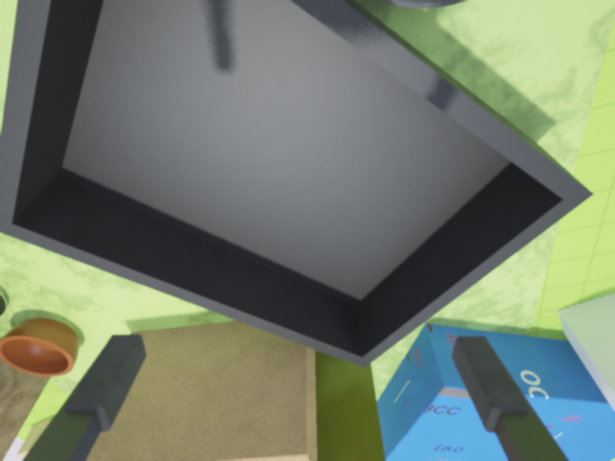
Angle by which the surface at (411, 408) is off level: 90 deg
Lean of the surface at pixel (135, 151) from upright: 90 deg
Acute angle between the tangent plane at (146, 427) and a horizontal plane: 90 deg
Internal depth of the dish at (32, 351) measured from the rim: 18 mm
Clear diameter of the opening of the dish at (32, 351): 47 mm
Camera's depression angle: 52 deg
